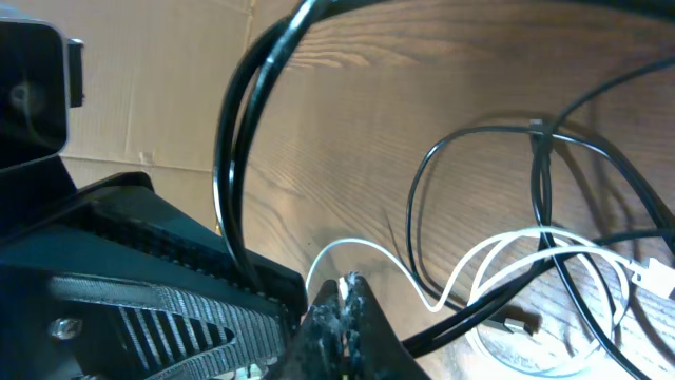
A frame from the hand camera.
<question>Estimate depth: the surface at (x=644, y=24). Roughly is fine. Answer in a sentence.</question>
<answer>Along the camera's viewing axis, the surface at (x=644, y=24) is 18 cm out.</answer>
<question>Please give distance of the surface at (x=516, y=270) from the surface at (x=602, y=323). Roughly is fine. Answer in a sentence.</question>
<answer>The Euclidean distance from the surface at (x=516, y=270) to the surface at (x=602, y=323) measures 5 cm.</answer>
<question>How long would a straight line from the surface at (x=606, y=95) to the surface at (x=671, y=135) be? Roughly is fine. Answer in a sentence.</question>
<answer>Measured point to point, the surface at (x=606, y=95) and the surface at (x=671, y=135) are 4 cm apart.</answer>
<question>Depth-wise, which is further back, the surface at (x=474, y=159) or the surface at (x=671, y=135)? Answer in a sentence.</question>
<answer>Of the surface at (x=474, y=159) and the surface at (x=671, y=135), the more remote from the camera is the surface at (x=474, y=159).</answer>
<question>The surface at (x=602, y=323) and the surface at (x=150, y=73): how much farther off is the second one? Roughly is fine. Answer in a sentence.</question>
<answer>Compared with the surface at (x=602, y=323), the surface at (x=150, y=73) is farther from the lens by 53 cm.</answer>
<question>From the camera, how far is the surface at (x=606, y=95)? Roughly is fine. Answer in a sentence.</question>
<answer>The distance from the camera to the surface at (x=606, y=95) is 19 cm.</answer>
